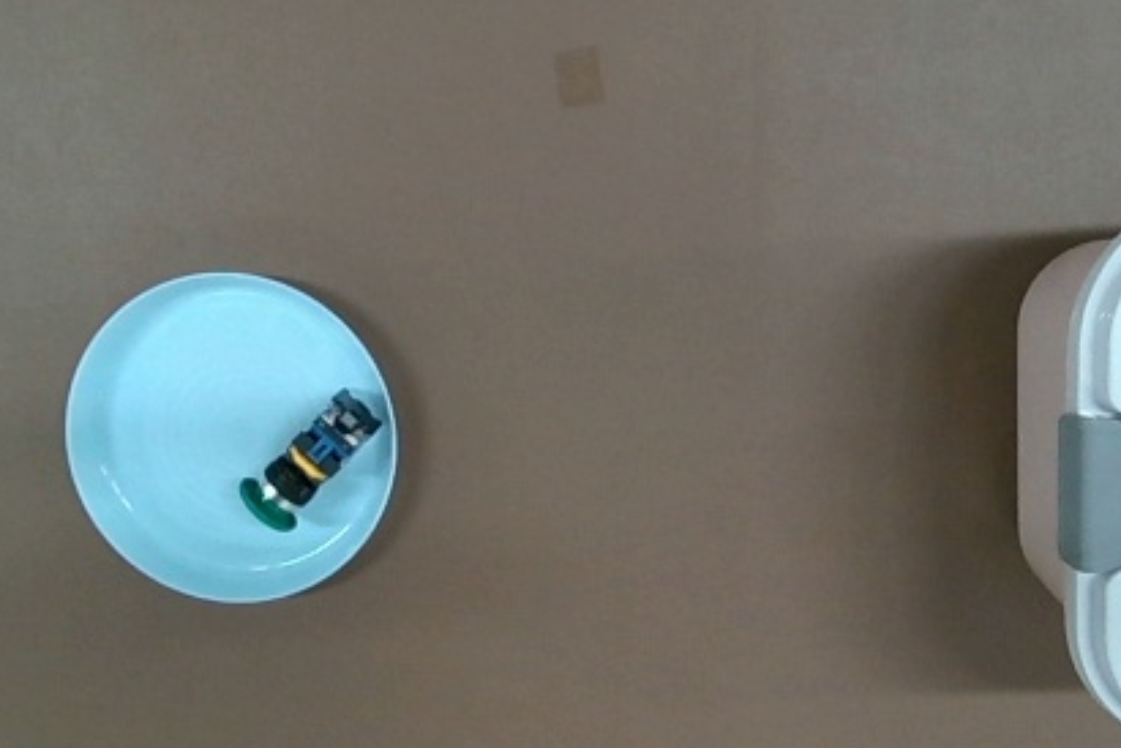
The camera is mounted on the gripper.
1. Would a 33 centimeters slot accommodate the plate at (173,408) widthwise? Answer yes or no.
yes
